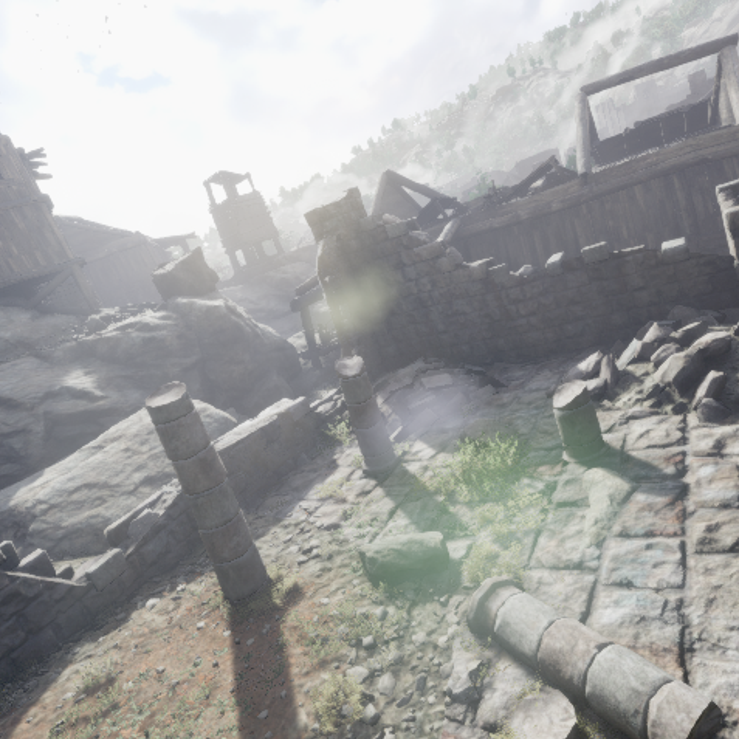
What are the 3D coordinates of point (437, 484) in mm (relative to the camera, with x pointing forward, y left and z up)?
(8073, -1115, -1834)

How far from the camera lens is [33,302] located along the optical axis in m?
21.2

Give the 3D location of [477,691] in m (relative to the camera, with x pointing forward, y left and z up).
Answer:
(4.70, -1.02, -2.99)

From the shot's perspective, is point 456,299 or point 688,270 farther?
point 456,299

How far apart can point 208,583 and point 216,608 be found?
0.70 meters

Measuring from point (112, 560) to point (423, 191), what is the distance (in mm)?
21396

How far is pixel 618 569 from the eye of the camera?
5.41 meters

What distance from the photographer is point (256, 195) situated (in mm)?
43868

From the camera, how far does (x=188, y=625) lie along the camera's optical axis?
6745 mm

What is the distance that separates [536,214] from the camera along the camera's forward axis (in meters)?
17.2

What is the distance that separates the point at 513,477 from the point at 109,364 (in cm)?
1464

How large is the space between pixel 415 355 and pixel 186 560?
324 inches

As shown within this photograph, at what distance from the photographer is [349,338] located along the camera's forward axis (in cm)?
1372

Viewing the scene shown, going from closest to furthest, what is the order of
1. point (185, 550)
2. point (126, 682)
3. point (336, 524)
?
1. point (126, 682)
2. point (336, 524)
3. point (185, 550)

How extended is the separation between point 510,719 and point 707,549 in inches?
107

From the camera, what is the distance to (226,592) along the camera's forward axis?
268 inches

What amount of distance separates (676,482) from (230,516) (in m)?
5.80

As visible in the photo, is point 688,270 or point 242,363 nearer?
point 688,270

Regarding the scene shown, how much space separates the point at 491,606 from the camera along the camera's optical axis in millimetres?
5208

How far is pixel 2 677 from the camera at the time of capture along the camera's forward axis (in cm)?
667

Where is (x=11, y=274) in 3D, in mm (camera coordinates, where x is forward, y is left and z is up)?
(20863, 14882, 4000)

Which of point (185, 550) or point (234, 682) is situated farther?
point (185, 550)

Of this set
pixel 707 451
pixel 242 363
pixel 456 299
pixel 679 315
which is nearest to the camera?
pixel 707 451
